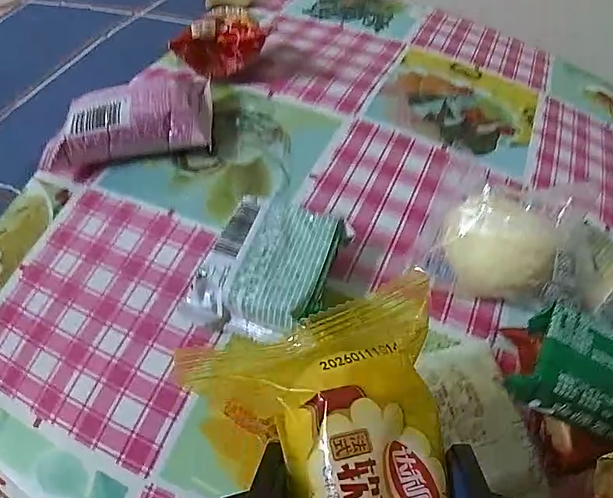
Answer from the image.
Out of the spot at (x=471, y=343) and the spot at (x=60, y=47), which one is the farther away?
The spot at (x=60, y=47)
what depth is the spot at (x=491, y=456) at
Give it in centimetres. No need to be exact.
About 17 cm
Say the depth of the spot at (x=327, y=346). Give it in centimetres. No need to be exact.
About 11 cm
How much distance separates the camera from the spot at (x=349, y=489)? Give it in centimetres. No need to be exact.
About 9 cm
Quick sanity check: the spot at (x=4, y=478) more than 30 cm out from the camera?
No
What distance separates the spot at (x=504, y=93) from the camera? Give it in centimetres. No need to be exact.
About 35 cm
Measure the straight-line distance from the spot at (x=349, y=489) to the spot at (x=60, y=47). Give it in centimetres. No need to be exact.
About 45 cm
